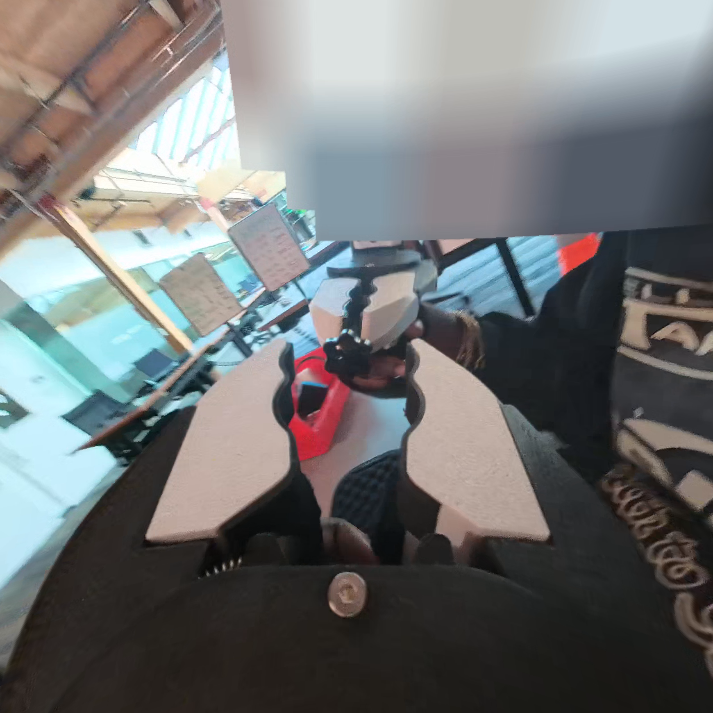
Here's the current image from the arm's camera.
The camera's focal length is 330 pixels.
Seen from the camera, the spot at pixel (5, 600) lies at a depth of 284.2 cm.
Of the spot at pixel (352, 432) and the spot at pixel (185, 378), the shallower in depth is the spot at pixel (352, 432).
In this image, the depth of the spot at pixel (570, 422) is roughly 34.5 cm.
For the spot at pixel (250, 254) versus the spot at pixel (689, 390), the deeper object is the spot at pixel (250, 254).
By my estimate, the spot at pixel (307, 673) is 4.1 cm from the camera.
The distance from the spot at pixel (185, 378) to the spot at pixel (5, 600) is 263.9 cm.
